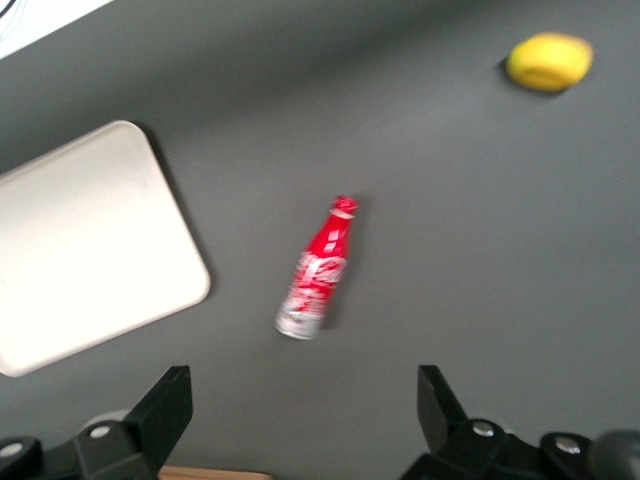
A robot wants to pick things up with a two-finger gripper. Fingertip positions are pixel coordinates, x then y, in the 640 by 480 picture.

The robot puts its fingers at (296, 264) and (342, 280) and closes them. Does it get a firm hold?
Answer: Yes

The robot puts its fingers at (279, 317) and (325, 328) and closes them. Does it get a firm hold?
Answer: No

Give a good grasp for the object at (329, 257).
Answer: [[296, 256], [347, 277]]

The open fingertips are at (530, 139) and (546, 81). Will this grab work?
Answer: No

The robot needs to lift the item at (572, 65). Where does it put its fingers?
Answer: [[530, 93], [559, 34]]

